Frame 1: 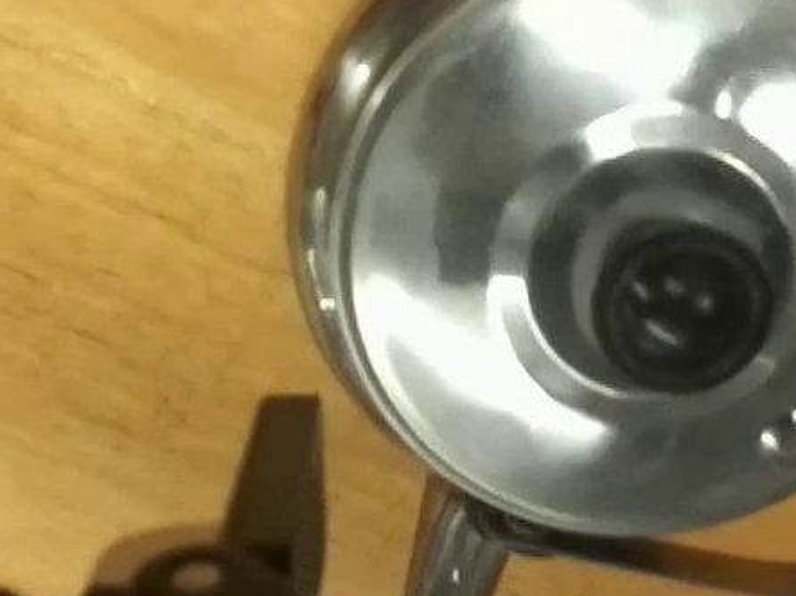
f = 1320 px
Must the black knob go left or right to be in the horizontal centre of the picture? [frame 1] Left
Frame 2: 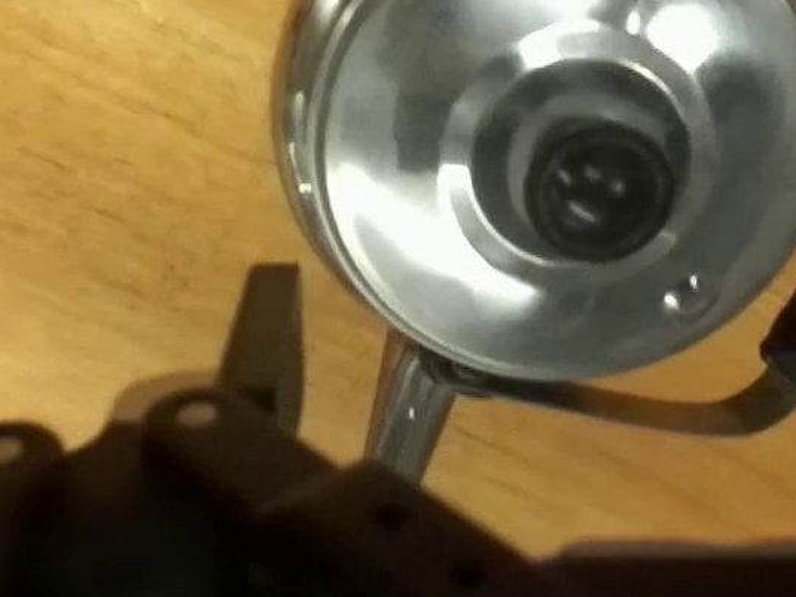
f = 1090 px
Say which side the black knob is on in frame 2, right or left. Right
